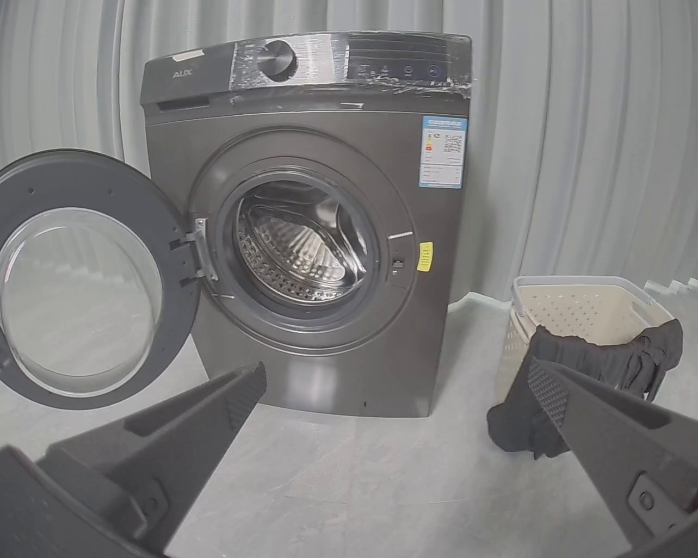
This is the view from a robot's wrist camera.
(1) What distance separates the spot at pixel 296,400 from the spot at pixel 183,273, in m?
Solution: Estimated: 0.415 meters.
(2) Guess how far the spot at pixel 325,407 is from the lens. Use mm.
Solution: Roughly 709 millimeters.
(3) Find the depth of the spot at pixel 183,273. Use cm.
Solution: 50.3 centimeters from the camera.
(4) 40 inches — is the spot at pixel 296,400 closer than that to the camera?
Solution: yes
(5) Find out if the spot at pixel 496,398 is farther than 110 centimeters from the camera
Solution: no
